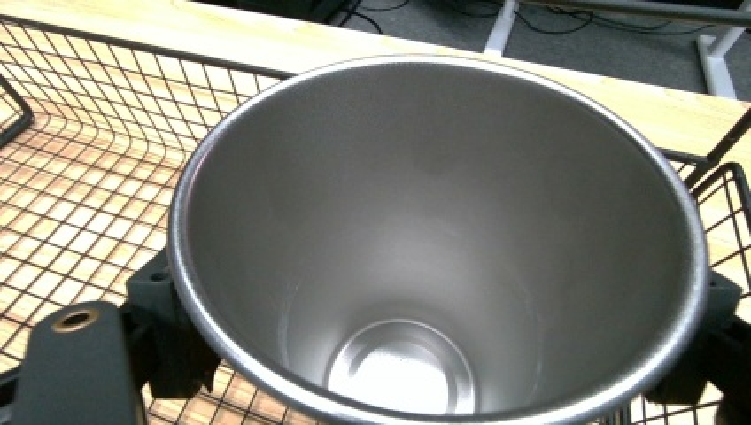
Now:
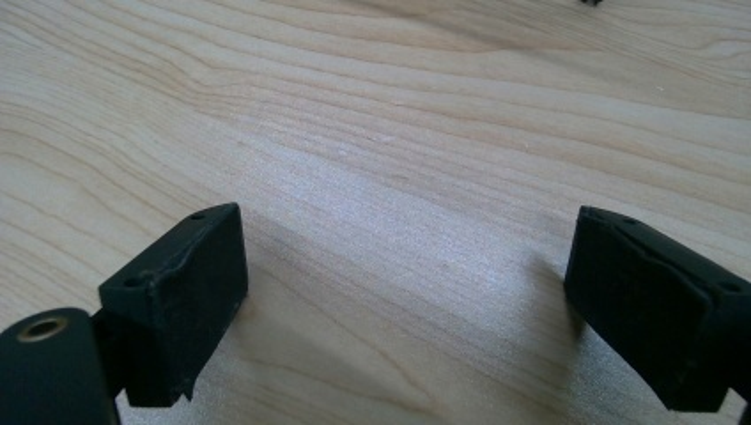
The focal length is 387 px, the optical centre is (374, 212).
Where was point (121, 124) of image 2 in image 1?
out of view
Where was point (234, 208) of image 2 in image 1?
out of view
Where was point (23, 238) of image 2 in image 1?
out of view
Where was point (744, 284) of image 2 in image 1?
on the gripper
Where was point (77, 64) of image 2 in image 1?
out of view
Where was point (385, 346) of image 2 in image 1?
out of view
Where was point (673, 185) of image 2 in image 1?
out of view
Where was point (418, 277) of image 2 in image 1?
out of view
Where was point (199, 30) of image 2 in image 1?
out of view
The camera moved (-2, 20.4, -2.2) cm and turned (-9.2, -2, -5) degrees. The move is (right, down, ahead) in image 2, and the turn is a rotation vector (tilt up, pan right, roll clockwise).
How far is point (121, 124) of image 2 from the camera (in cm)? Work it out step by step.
In image 1: out of view, so can't triangulate
Depth ≈ 12.3 cm
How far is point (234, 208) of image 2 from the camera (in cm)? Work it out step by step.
In image 1: out of view, so can't triangulate
Depth ≈ 8.5 cm
